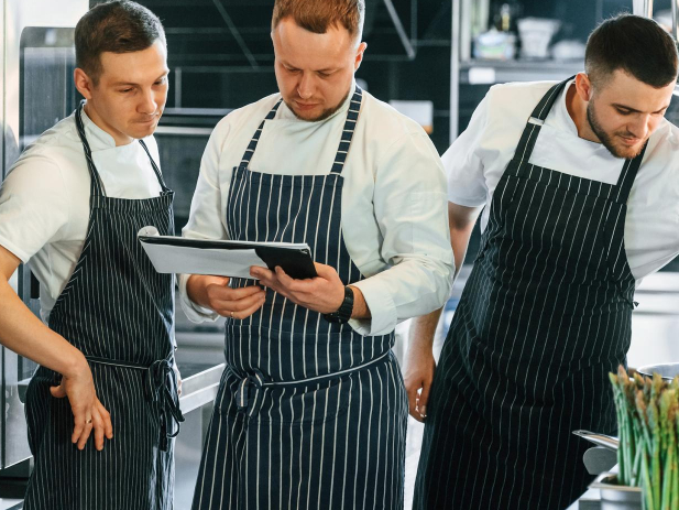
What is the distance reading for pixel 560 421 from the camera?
2.47 metres

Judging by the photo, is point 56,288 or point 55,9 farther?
point 55,9

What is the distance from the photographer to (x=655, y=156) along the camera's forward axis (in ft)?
8.15

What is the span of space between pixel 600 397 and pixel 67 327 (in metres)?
1.10

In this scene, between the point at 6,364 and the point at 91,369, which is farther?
the point at 6,364

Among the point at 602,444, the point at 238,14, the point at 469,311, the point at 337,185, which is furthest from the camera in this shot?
the point at 238,14

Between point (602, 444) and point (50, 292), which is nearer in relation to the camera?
point (602, 444)

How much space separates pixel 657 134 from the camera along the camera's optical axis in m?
2.51

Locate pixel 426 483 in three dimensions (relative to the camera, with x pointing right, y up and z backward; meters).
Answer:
(0.19, -0.50, -2.61)

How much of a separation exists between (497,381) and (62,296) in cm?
90

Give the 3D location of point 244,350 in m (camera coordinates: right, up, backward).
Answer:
(-0.17, -0.18, -2.23)

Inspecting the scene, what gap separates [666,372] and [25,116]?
5.54ft

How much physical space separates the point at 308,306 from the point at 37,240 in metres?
0.56

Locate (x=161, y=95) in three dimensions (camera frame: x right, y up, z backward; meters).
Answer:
(-0.35, 0.32, -2.38)

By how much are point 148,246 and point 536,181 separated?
35.9 inches

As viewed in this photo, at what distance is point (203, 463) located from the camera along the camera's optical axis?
2.30 m

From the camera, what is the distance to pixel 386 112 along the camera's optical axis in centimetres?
225

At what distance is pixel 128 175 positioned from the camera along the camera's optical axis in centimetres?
243

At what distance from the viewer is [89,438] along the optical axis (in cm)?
234

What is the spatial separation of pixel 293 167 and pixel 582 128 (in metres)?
0.67

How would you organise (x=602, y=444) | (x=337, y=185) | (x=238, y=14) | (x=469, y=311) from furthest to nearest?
(x=238, y=14), (x=469, y=311), (x=337, y=185), (x=602, y=444)

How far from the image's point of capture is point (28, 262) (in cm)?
245

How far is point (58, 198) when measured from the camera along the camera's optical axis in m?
2.28
